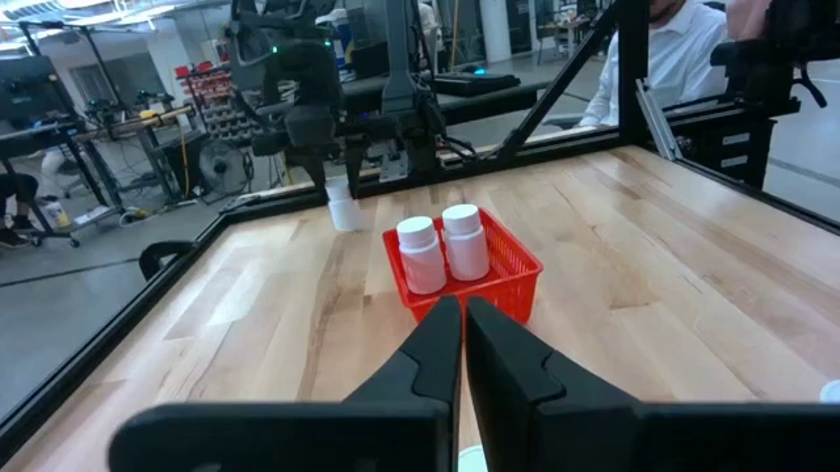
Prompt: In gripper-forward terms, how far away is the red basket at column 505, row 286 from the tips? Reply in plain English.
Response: Measured along the approach axis, the fingertips are short of the red basket at column 505, row 286 by 21.1 centimeters.

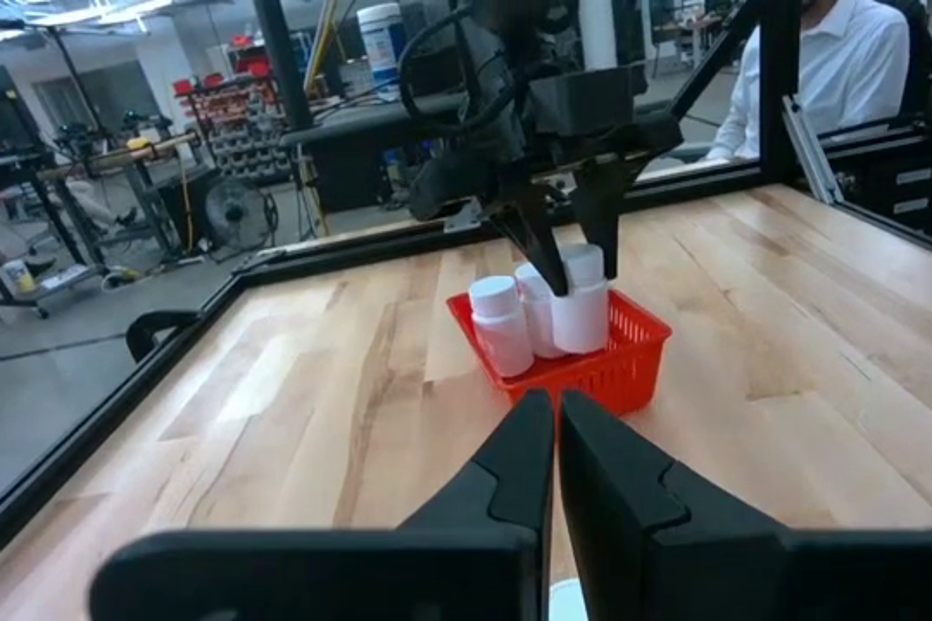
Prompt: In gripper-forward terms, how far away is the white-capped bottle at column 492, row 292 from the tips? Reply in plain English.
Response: Measured along the approach axis, the fingertips are short of the white-capped bottle at column 492, row 292 by 27.2 centimeters.

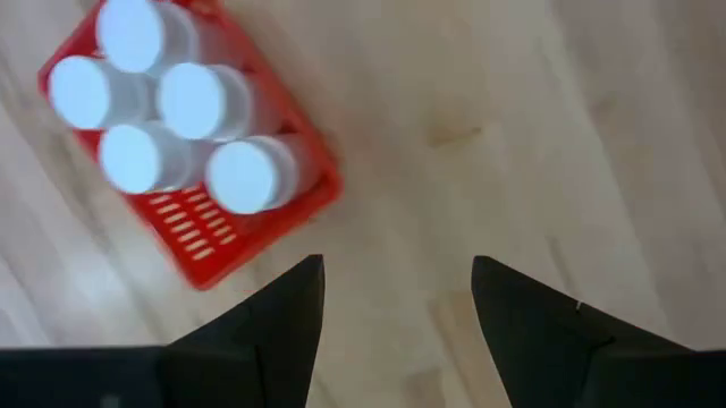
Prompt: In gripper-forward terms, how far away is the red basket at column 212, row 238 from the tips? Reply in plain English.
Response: Measured along the approach axis, the fingertips are short of the red basket at column 212, row 238 by 11.4 centimeters.

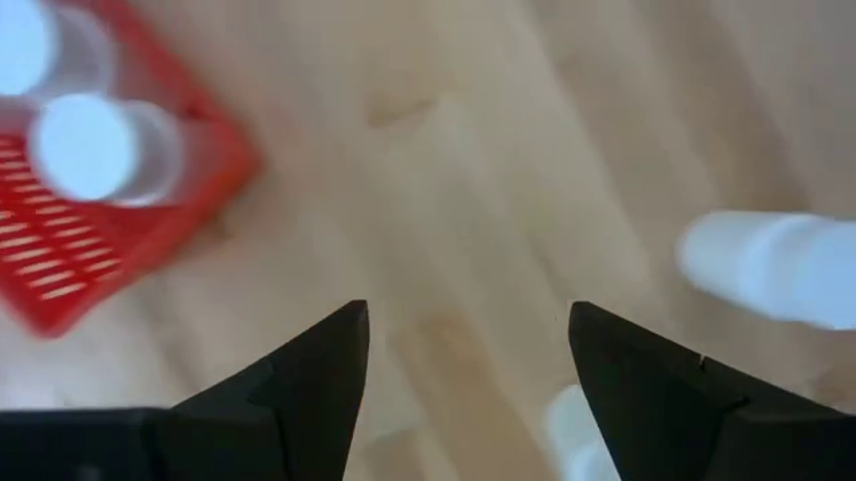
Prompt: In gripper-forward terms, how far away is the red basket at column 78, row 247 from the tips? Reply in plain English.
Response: Measured along the approach axis, the fingertips are short of the red basket at column 78, row 247 by 9.0 centimeters.

